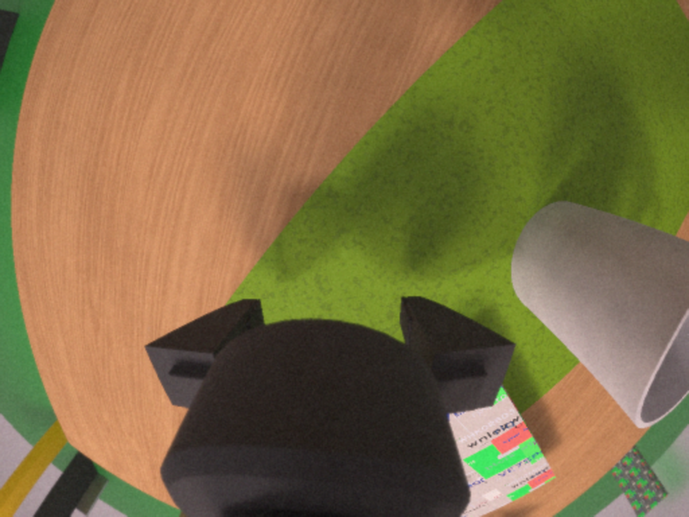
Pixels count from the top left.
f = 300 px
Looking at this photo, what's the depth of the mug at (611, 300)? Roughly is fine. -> 0.08 m
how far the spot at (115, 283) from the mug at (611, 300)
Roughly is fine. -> 0.29 m
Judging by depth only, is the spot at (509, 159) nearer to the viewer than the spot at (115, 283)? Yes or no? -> yes
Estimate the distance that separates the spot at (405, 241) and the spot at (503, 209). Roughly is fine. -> 0.06 m
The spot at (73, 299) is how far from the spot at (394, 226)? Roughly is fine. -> 0.28 m
